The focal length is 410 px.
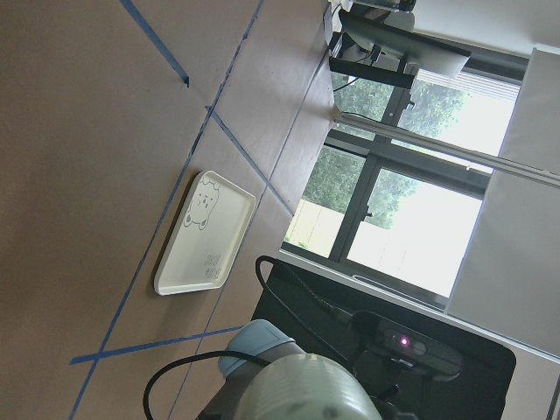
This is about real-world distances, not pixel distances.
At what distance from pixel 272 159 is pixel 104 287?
1.809 ft

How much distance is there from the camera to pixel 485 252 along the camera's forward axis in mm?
2401

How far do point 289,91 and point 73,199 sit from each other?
610 millimetres

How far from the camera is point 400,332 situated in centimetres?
37.8

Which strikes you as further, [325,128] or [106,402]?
[325,128]

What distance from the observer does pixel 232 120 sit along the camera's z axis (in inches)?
28.08

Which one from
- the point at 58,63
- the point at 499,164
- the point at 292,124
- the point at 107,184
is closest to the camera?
the point at 58,63

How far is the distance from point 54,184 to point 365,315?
0.328 meters

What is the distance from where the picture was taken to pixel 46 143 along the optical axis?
37.4 centimetres

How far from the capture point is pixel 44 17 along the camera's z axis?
12.98 inches

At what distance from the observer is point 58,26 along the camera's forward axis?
34.4 centimetres

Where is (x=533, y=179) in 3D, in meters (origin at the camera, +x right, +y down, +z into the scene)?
(0.788, -0.101, 1.265)

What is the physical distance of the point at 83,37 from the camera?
1.219 feet

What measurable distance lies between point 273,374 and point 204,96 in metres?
0.497

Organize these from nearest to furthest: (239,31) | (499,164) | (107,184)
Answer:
(107,184) < (239,31) < (499,164)

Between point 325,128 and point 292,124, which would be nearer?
point 292,124

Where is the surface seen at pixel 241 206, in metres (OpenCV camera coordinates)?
(-0.086, -0.014, 0.890)

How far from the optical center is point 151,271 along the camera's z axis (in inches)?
24.95

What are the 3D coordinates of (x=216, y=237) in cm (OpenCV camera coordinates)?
(-13.0, 5.1, 82.8)

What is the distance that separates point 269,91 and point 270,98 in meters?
0.024

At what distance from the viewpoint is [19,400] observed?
0.458 metres

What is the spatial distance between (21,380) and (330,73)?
106.0 centimetres

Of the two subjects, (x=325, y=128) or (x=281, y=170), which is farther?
(x=325, y=128)
